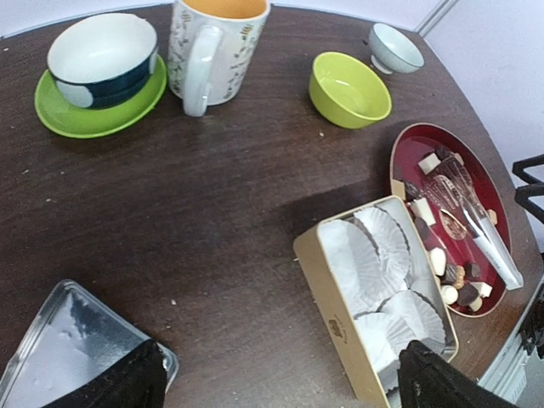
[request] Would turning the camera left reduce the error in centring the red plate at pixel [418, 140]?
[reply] no
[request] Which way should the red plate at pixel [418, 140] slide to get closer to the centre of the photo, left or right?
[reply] left
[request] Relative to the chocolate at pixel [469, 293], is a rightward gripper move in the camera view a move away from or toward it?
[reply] toward
